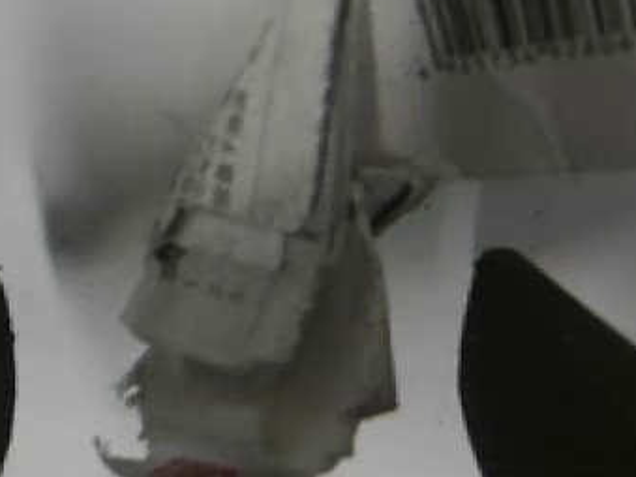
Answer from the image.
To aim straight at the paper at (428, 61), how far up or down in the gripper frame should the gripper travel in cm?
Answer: 3.1cm up in the tool frame.
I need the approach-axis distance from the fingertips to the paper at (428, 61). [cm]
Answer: Roughly 1.5cm.
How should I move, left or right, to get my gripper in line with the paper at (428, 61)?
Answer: Right for the paper at (428, 61).
